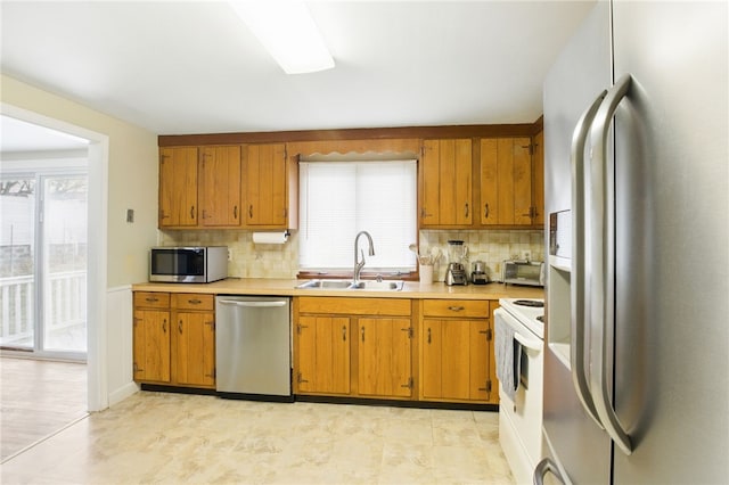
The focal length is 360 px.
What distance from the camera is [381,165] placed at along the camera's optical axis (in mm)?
3508

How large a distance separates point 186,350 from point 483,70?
3.09 metres

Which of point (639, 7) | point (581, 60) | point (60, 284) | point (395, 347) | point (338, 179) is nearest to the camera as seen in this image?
point (639, 7)

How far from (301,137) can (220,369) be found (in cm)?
214

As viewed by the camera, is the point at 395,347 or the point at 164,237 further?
the point at 164,237

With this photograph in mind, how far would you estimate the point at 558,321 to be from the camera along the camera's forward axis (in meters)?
0.94

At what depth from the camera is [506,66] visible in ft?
6.82

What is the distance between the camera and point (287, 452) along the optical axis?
7.30ft

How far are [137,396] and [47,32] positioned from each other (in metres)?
2.70

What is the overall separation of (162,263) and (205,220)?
541 mm

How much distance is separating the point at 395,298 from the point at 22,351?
453cm

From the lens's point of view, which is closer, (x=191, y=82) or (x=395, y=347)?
(x=191, y=82)

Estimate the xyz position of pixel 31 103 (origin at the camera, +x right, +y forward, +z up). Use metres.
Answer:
(-2.17, 2.35, 0.91)

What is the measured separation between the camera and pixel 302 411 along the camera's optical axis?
277 cm

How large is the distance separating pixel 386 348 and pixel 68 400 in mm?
2693

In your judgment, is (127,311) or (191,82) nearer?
(191,82)

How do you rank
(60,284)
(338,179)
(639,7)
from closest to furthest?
(639,7) < (338,179) < (60,284)

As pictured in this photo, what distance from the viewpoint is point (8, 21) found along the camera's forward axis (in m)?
1.69

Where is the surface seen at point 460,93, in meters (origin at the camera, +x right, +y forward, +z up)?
(0.66, 2.46, 1.02)

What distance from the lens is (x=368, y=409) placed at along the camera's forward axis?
2.81 metres

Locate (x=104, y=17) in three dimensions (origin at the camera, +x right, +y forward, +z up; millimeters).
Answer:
(-1195, 1653, 1033)

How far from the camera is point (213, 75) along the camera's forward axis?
221 cm

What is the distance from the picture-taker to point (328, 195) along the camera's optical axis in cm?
358
